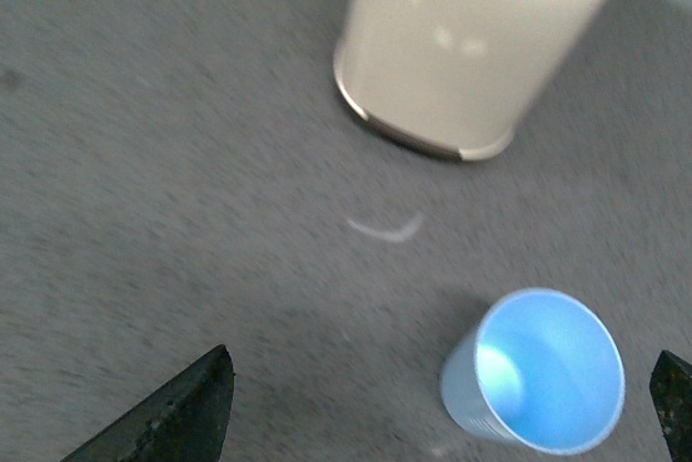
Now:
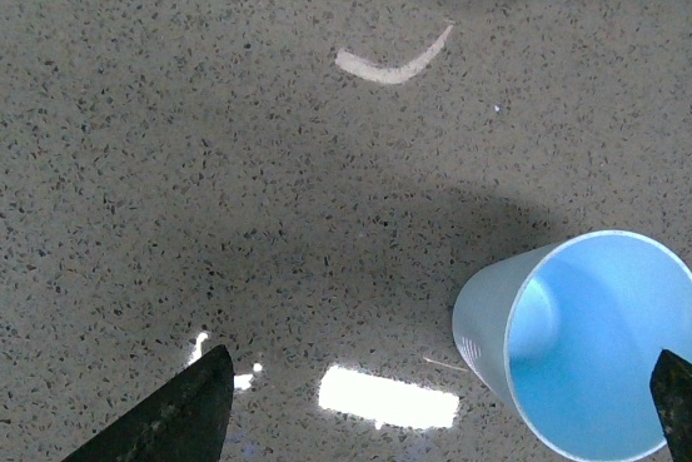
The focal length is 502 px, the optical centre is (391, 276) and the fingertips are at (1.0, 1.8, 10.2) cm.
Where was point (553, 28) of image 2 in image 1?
[504, 189]
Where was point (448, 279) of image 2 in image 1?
[437, 355]
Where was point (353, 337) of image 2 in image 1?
[365, 395]
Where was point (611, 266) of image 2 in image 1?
[544, 326]
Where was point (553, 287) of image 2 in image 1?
[513, 358]
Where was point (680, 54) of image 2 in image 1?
[593, 208]
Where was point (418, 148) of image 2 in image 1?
[414, 262]
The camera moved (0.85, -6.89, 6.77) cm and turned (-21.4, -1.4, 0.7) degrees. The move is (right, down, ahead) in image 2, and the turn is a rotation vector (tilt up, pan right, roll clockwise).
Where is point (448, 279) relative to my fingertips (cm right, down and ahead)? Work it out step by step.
In image 1: (437, 355)
Lens distortion: small
Without the rotation = (437, 355) rotated by (21.4, 1.4, -0.7) degrees = (450, 164)
Disparity in y = 164 − 279 = -115 px
Pixels from centre = 164 − 276 = -112 px
Depth = (focal length × move down − pixels from centre × move ahead) ÷ disparity = (502 × (-6.89) − (-112) × 6.77) ÷ (-115) = (-3458.78 − (-758.24)) ÷ (-115) = -2700.54 ÷ (-115) = 23.5 cm
Right of the camera = (x − centre x) × depth ÷ focal length = (448 − 391) × 23.5 ÷ 502 = 2.7 cm
Down from the camera = (y − centre y) × depth ÷ focal length = (279 − 276) × 23.5 ÷ 502 = 0.1 cm
From the fingertips = (right, down, depth) − fingertips = (2.7, 0.1, 23.5) − (1.0, 1.8, 10.2) = (1.7, -1.7, 13.3) cm
If I closed now, would that point be between the fingertips? no
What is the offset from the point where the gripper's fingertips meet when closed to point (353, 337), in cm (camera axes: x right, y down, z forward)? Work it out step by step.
In image 1: (365, 395)
Lens distortion: small
Without the rotation = (365, 395) rotated by (21.4, 1.4, -0.7) degrees = (378, 205)
Disparity in y = 205 − 337 = -132 px
Pixels from centre = 205 − 276 = -71 px
Depth = (focal length × move down − pixels from centre × move ahead) ÷ disparity = (502 × (-6.89) − (-71) × 6.77) ÷ (-132) = (-3458.78 − (-480.67)) ÷ (-132) = -2978.11 ÷ (-132) = 22.6 cm
Right of the camera = (x − centre x) × depth ÷ focal length = (353 − 391) × 22.6 ÷ 502 = -1.7 cm
Down from the camera = (y − centre y) × depth ÷ focal length = (337 − 276) × 22.6 ÷ 502 = 2.7 cm
From the fingertips = (right, down, depth) − fingertips = (-1.7, 2.7, 22.6) − (1.0, 1.8, 10.2) = (-2.7, 0.9, 12.4) cm
If I closed now, would that point be between the fingertips? no
